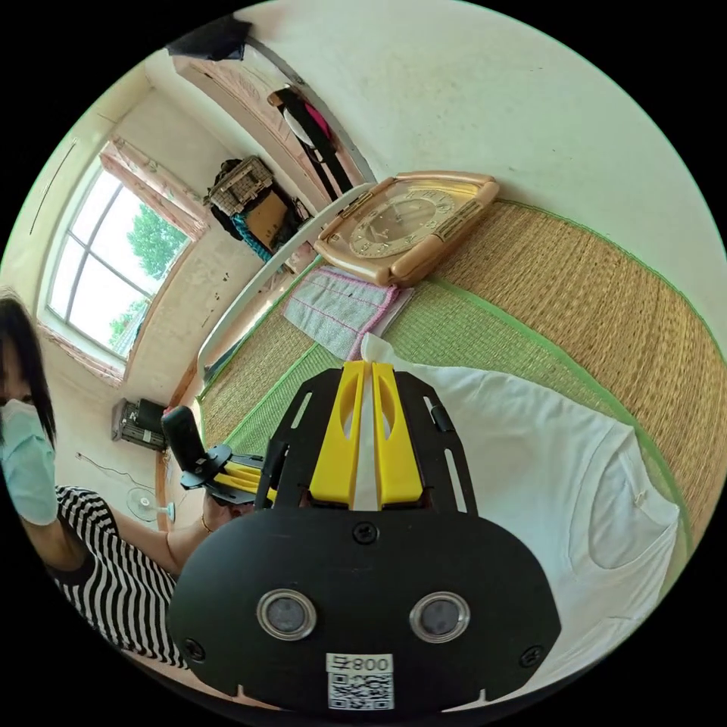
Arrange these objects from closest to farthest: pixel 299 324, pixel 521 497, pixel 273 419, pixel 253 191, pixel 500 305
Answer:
pixel 521 497 → pixel 500 305 → pixel 273 419 → pixel 299 324 → pixel 253 191

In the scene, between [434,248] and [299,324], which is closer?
[434,248]

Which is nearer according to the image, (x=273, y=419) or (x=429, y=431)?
(x=429, y=431)

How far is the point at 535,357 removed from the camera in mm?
218

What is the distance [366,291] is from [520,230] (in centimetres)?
33.7

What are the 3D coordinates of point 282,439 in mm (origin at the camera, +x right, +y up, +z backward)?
(-32, -27, -73)

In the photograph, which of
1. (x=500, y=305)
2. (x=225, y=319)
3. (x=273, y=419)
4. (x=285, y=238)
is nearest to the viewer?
(x=500, y=305)

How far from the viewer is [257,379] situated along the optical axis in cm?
51.4

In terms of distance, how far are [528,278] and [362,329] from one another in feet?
0.96

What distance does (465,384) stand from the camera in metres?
0.25

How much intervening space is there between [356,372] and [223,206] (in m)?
2.10

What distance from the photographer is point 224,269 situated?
212.6 centimetres

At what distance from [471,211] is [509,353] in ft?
0.86

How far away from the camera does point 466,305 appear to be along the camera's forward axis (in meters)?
0.30

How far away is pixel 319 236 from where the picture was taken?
1.735ft

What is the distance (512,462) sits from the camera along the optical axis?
190 millimetres

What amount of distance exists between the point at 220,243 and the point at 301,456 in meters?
2.90

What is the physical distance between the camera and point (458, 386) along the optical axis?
0.834 feet

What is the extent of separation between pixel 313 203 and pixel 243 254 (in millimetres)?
1345

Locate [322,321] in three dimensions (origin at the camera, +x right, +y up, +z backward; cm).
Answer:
(-9.7, 10.1, -44.7)

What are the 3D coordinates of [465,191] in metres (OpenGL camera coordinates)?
(0.228, 0.409, -0.356)

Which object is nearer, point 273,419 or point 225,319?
point 273,419

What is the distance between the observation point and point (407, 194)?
45.9 cm
